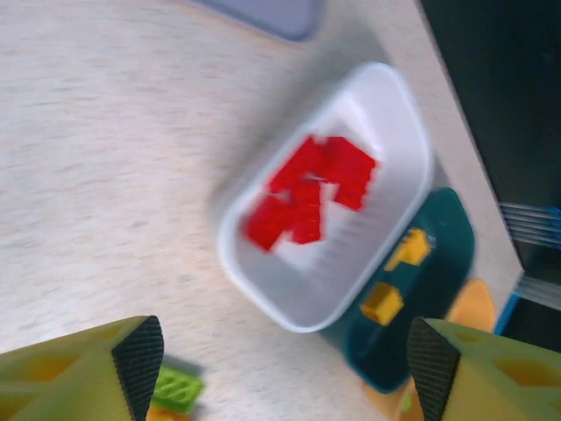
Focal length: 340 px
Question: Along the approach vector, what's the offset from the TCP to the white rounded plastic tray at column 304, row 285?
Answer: Something like 23.4 cm.

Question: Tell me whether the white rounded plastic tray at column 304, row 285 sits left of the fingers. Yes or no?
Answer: no

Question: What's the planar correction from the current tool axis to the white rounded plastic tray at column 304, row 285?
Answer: The gripper should go 2.1 cm to the right and 17.5 cm down.

